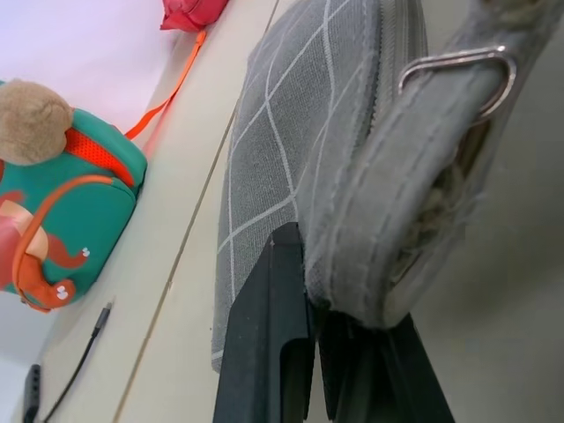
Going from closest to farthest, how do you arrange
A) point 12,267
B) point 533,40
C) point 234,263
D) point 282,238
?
point 533,40, point 282,238, point 234,263, point 12,267

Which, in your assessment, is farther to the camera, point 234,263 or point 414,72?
point 234,263

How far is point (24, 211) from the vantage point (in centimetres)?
37.3

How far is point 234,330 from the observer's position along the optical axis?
0.062 metres

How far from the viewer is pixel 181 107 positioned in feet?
1.375

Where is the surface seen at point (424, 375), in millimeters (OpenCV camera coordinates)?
(24, 27, 58)

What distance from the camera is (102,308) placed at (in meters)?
0.347

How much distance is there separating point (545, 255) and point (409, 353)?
50 mm

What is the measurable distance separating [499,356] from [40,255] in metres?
0.445

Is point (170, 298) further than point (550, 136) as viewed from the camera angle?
Yes

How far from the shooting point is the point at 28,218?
375 millimetres

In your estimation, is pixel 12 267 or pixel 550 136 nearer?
pixel 550 136

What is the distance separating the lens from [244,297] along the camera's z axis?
0.067m

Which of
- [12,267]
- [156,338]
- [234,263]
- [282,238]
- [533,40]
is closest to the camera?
[533,40]

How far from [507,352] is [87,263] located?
0.430m

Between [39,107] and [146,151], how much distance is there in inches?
5.80

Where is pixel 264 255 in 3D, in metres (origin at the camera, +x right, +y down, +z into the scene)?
(-0.003, 0.009, 0.074)

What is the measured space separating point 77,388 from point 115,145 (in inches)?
9.87

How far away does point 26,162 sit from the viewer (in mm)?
348

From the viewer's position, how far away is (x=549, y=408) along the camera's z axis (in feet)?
0.232

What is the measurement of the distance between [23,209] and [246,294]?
410mm

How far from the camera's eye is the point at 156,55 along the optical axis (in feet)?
2.007

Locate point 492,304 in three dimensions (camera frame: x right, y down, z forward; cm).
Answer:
(5.4, 2.3, 8.7)
